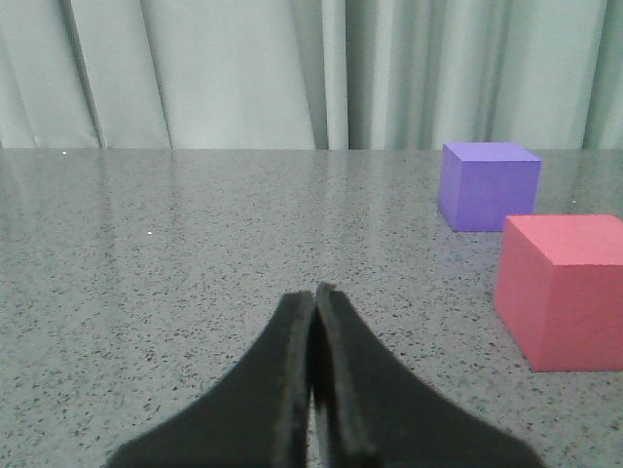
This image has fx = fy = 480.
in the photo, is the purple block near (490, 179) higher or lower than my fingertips higher
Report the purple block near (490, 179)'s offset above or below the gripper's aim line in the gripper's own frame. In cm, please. 3.4 centimetres down
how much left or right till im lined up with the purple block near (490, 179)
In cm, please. 14.2 centimetres to the right
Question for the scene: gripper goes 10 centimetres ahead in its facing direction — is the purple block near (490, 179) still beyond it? yes
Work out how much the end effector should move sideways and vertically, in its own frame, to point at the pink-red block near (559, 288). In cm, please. 11.5 centimetres to the right, 3.7 centimetres down
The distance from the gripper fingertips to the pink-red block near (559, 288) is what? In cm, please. around 15.4 centimetres
